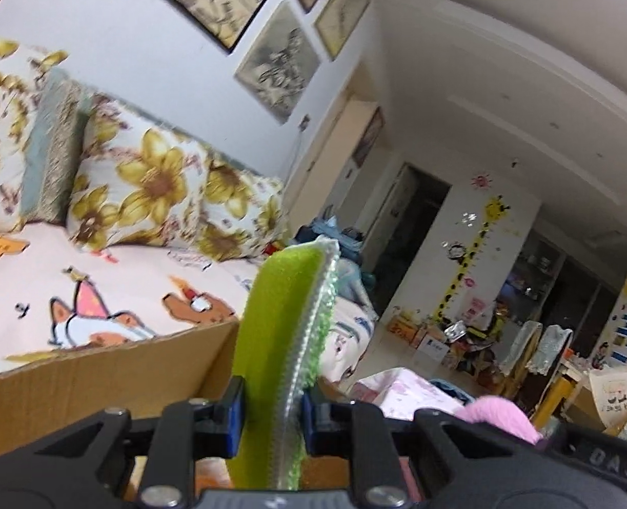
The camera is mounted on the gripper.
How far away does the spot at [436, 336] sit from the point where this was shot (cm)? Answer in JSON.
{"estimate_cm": 348.8}
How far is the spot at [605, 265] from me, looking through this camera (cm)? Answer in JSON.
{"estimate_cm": 345.1}
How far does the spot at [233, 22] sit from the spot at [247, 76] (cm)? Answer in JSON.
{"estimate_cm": 24.5}
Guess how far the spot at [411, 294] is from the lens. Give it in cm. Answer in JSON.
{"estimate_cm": 371.6}
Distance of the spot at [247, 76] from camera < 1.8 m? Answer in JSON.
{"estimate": true}
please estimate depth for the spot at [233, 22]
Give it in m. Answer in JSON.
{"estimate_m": 1.097}
